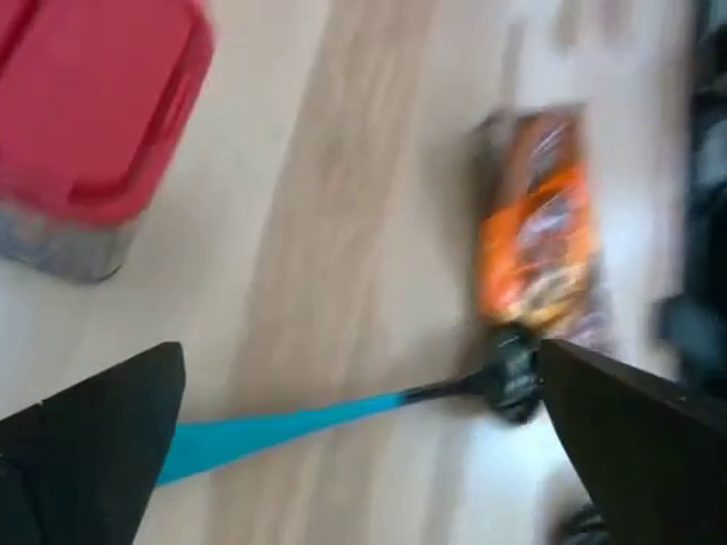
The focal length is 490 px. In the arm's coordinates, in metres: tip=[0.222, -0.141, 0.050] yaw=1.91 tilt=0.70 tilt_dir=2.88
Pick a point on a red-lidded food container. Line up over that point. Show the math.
Red-lidded food container: pixel (15, 99)
Spot straight below the gripper: (271, 370)
Error right in the picture ~ -0.070 m
Error up in the picture ~ 0.037 m
Picture right, in the arm's axes = (cos(yaw), sin(yaw)) = (cos(1.91), sin(1.91)) = (-0.333, 0.943)
Picture up, in the arm's axes = (-sin(yaw), cos(yaw)) = (-0.943, -0.333)
Move = error right * picture right + error up * picture up = -0.070 * (-0.333, 0.943) + 0.037 * (-0.943, -0.333) = (-0.012, -0.078) m
Target = tip + move = (0.222, -0.141) + (-0.012, -0.078) = (0.210, -0.219) m
Distance to move = sqrt((-0.012)**2 + (-0.078)**2) = 0.079 m
Lined up before moving (within 0.02 m)? 0.079 >= 0.02, so no
